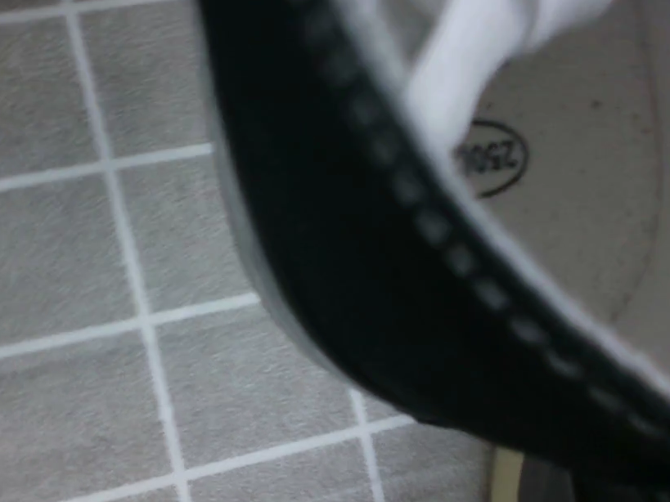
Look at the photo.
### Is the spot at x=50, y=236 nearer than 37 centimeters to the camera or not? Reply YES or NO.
YES

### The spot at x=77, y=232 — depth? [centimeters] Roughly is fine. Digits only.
17

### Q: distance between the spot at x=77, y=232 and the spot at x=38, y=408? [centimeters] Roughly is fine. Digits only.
4

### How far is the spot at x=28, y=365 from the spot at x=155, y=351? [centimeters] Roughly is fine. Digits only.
3

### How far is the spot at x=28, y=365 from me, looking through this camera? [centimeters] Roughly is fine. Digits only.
17

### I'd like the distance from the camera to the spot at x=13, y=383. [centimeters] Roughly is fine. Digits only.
17

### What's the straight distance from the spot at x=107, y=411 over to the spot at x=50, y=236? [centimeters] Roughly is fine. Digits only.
4

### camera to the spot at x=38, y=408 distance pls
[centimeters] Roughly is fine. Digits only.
17

